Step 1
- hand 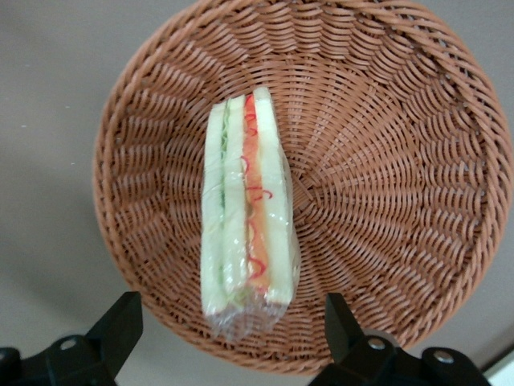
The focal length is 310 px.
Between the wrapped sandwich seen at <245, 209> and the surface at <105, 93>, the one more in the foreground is the wrapped sandwich seen at <245, 209>.
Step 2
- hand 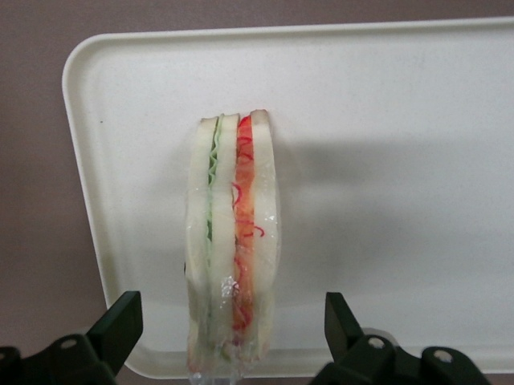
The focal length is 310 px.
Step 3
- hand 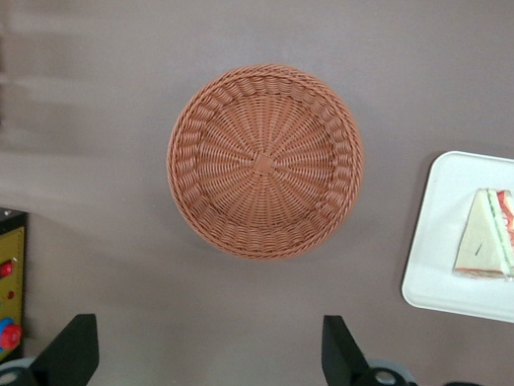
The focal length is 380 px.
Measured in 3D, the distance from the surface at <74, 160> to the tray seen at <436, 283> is 0.65 m.
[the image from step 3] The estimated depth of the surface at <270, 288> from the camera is 0.67 m.
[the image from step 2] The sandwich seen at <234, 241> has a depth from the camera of 0.15 m.
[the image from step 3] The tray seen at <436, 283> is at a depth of 0.65 m.
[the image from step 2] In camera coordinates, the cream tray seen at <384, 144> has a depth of 0.22 m.
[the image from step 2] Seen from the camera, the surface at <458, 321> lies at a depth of 0.26 m.
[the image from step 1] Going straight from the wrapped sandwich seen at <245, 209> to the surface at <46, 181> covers 0.23 m.
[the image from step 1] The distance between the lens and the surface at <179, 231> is 0.28 m.
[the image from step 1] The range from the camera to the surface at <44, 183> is 0.30 m.
